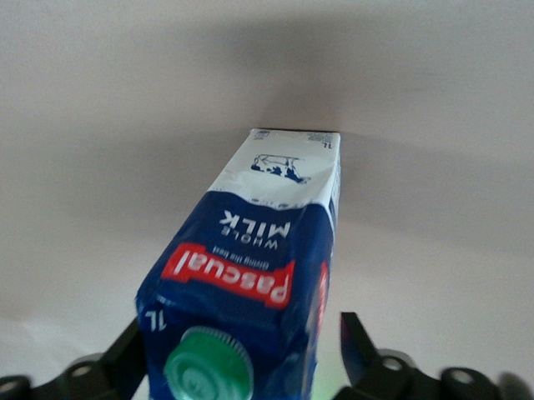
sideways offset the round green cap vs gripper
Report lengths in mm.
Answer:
left 11 mm
